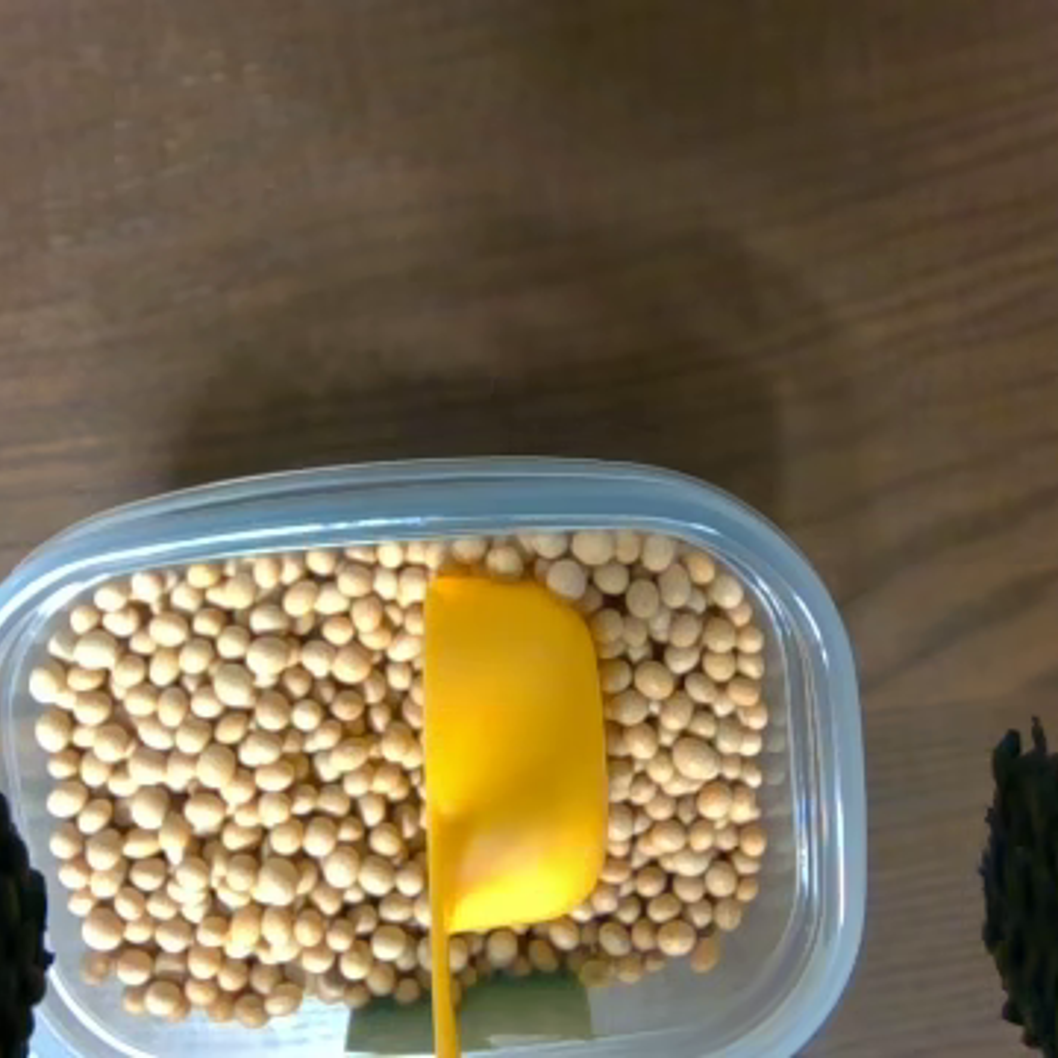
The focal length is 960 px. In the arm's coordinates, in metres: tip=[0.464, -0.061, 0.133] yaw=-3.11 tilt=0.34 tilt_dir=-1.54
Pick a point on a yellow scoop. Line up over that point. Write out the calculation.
Yellow scoop: at (512, 689)
Where the gripper would land: (482, 692)
Offset right in the picture ≈ 0.005 m
Offset up in the picture ≈ 0.000 m
Picture right, in the arm's axes = (cos(yaw), sin(yaw)) = (cos(-3.11), sin(-3.11)) = (-1.000, -0.032)
Picture up, in the arm's axes = (-sin(yaw), cos(yaw)) = (0.032, -1.000)
Move = offset right · picture right + offset up · picture up = 0.005 · (-1.000, -0.032) + 0.000 · (0.032, -1.000) = (-0.005, 0.000) m
New position = tip + move = (0.464, -0.061) + (-0.005, 0.000) = (0.459, -0.061) m
Distance to move = √((-0.005)² + 0.000²) = 0.005 m
Already lined up (within 0.02 m)? 0.005 < 0.02, so yes
